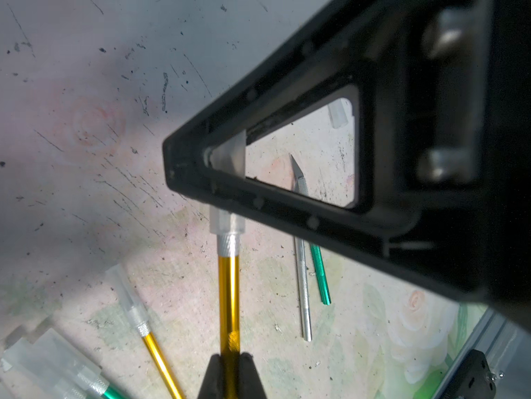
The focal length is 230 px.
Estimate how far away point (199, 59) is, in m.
0.181
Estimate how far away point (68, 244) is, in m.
0.144
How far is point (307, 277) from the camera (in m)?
0.216
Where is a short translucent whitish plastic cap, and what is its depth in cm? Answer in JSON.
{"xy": [71, 362], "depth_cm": 13.9}
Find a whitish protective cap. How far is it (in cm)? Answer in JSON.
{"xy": [132, 304], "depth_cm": 15.0}
